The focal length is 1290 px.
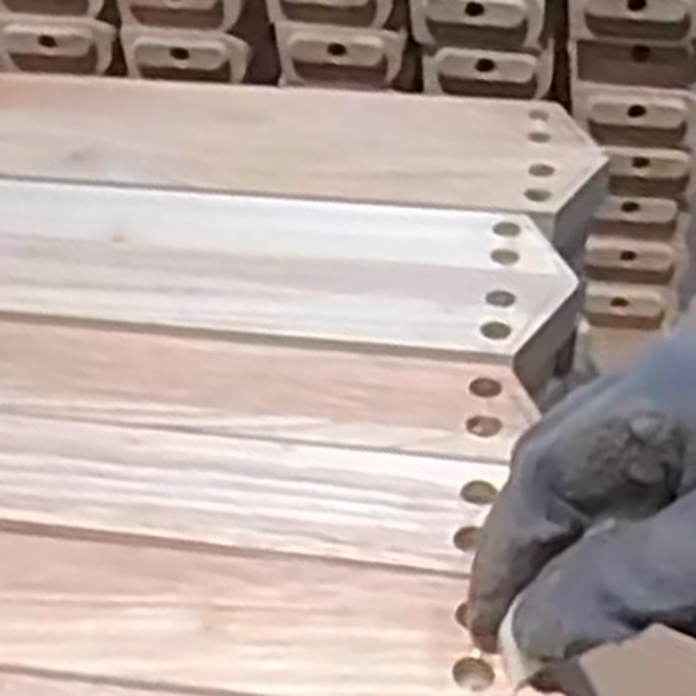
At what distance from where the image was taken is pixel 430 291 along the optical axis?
1.448ft

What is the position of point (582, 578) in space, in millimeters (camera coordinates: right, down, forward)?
(53, 52, 298)

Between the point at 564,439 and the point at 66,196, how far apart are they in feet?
0.864

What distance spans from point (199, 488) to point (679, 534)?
13.9 cm

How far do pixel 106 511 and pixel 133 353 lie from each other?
0.070 meters

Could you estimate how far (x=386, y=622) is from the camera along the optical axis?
1.083 feet

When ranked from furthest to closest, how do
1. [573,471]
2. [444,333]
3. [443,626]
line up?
[444,333] > [443,626] > [573,471]

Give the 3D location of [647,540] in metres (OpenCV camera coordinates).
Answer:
(0.067, 0.043, 0.294)

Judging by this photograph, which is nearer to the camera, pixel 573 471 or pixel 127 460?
pixel 573 471

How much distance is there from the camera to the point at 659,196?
68.0cm

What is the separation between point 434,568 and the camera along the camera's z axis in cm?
34.5

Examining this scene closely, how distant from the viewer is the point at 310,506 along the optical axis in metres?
0.363

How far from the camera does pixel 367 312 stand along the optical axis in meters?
0.432

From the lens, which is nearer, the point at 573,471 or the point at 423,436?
the point at 573,471

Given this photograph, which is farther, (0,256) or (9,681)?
(0,256)

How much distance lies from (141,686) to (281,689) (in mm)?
34

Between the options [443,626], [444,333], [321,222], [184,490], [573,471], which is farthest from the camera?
[321,222]

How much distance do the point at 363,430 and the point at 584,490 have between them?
102 millimetres

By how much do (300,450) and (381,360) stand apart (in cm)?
4.8

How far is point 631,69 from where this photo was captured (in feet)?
2.087

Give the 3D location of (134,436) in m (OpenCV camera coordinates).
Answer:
(-0.064, 0.026, 0.387)

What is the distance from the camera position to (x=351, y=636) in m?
0.327

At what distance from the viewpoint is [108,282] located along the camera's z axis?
1.466 ft
